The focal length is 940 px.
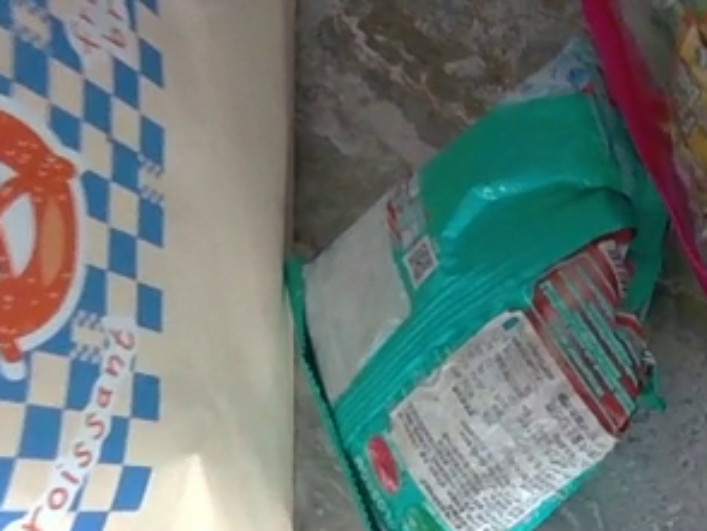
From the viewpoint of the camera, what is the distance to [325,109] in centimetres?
37.1

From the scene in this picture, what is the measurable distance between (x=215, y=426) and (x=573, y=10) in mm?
185

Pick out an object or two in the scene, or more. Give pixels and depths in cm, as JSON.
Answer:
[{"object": "teal packet", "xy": [482, 380], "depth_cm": 25.4}]

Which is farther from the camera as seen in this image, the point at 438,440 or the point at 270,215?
the point at 270,215

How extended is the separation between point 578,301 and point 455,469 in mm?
59

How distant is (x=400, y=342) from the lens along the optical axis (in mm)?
275

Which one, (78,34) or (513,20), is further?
(513,20)

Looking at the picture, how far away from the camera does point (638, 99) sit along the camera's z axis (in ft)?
0.84

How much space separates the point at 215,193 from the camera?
0.30 m

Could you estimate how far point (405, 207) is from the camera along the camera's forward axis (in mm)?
291

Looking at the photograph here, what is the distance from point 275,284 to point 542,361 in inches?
4.62

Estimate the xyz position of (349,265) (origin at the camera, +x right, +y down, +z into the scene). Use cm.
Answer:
(-0.1, 0.0, 30.7)

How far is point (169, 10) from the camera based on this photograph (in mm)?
291

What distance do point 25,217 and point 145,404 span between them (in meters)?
0.06

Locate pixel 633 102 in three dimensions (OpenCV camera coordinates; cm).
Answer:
(7.7, -4.5, 25.6)

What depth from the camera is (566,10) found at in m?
0.33

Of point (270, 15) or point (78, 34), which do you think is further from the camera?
point (270, 15)

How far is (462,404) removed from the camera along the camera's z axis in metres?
0.26
